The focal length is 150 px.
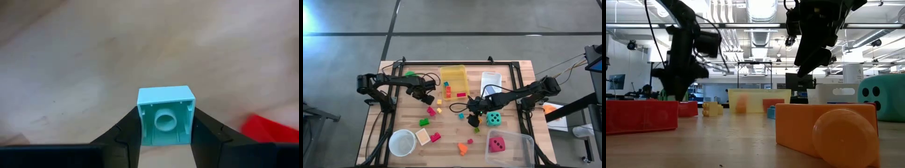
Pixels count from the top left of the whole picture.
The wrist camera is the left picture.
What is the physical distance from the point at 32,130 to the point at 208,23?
190mm

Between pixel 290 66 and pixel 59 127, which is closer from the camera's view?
pixel 290 66

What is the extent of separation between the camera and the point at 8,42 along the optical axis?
0.387 ft

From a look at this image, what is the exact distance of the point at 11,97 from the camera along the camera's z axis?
13.7 cm

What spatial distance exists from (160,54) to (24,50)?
0.356 feet

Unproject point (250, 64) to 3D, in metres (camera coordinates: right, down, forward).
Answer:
(0.077, -0.017, 0.117)

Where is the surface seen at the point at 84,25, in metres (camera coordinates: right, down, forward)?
(-0.049, -0.044, 0.111)

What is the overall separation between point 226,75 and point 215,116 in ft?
0.13

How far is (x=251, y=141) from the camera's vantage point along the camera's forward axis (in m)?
0.06

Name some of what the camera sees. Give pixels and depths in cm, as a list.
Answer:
- small pale teal block (166, 116): 9.5 cm

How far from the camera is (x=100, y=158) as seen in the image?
0.117 ft

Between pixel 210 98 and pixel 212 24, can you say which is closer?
pixel 212 24

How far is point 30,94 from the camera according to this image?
0.14 metres

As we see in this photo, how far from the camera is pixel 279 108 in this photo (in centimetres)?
13.1

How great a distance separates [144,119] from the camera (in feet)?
0.29

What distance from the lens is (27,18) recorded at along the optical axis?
110mm

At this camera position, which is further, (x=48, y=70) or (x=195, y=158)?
(x=48, y=70)

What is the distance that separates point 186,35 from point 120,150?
0.298ft
